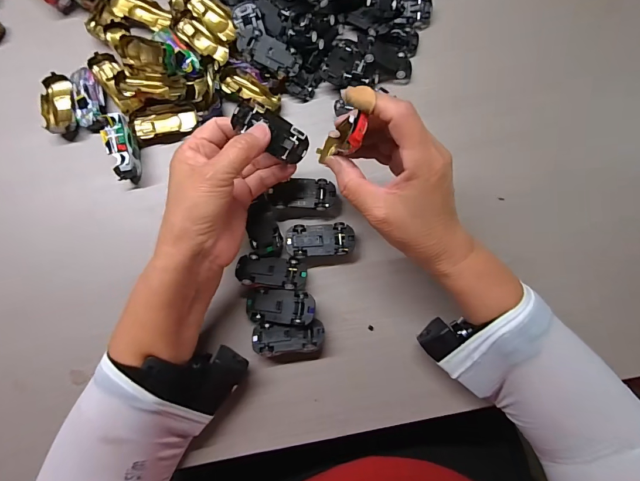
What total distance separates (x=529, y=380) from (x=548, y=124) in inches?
31.49

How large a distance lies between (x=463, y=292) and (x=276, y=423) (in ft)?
0.66

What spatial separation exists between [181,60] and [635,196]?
0.81 meters

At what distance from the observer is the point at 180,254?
25.4 cm

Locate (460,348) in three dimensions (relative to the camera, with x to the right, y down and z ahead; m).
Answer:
(0.117, 0.090, 0.297)

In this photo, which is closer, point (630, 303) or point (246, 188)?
point (246, 188)

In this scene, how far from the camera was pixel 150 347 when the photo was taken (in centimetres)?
26.1

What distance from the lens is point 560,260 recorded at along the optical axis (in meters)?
0.88

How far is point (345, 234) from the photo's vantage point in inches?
13.48

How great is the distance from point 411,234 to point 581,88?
77.7 cm

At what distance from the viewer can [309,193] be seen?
1.135ft

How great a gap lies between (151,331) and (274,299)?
0.351 feet

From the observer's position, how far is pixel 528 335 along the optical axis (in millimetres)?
268

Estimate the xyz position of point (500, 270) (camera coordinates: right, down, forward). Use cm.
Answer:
(14.2, 2.4, 28.1)

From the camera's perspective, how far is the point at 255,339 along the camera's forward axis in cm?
32.4

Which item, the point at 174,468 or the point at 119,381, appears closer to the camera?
the point at 119,381

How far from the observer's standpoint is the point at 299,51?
365 mm

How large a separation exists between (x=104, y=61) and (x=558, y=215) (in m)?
0.95

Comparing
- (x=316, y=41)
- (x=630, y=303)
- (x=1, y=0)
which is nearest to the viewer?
(x=316, y=41)

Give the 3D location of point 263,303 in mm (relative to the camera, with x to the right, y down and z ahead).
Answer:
(-52, 58, 330)

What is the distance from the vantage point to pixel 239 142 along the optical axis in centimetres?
26.2

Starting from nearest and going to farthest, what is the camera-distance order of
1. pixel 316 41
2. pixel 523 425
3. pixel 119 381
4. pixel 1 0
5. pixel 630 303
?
1. pixel 119 381
2. pixel 523 425
3. pixel 316 41
4. pixel 1 0
5. pixel 630 303

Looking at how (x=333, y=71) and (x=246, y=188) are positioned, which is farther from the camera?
(x=333, y=71)
